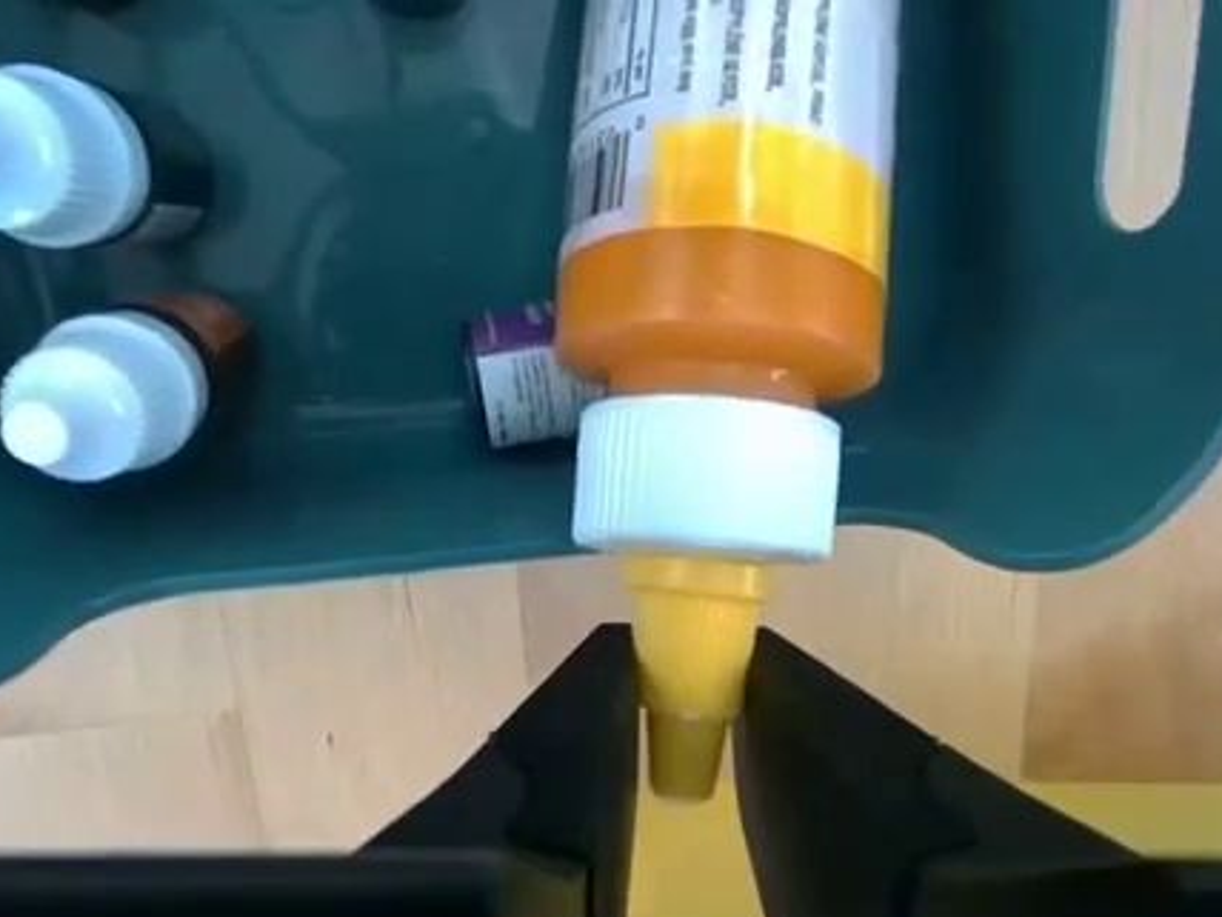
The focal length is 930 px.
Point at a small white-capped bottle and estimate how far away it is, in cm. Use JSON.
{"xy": [32, 155], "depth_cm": 8.8}
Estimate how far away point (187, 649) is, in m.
0.148
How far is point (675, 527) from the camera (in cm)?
8.8
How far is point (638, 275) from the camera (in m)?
0.088
